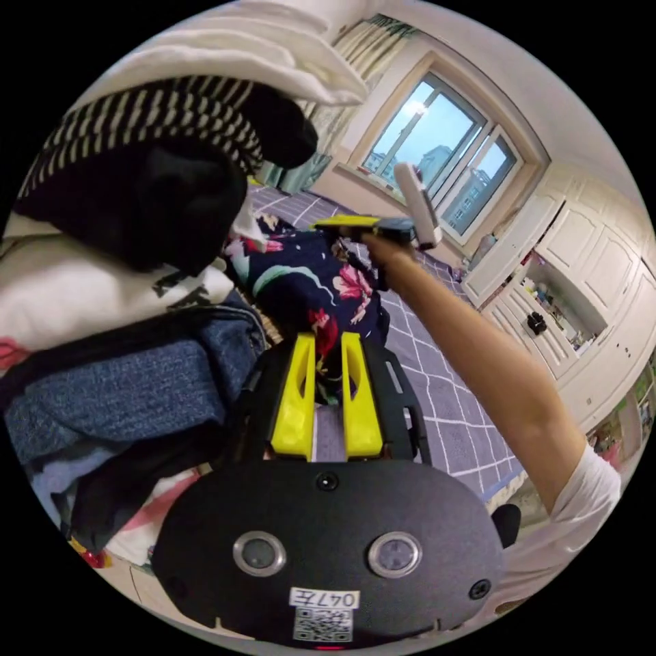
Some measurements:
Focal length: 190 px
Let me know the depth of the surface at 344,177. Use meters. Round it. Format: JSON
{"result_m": 1.5}

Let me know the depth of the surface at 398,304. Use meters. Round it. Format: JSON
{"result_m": 0.8}

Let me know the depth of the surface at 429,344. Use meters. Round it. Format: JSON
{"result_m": 0.7}

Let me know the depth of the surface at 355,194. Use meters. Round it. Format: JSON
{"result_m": 1.5}

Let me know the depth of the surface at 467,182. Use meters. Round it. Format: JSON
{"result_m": 1.4}

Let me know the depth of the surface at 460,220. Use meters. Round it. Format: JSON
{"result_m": 1.7}

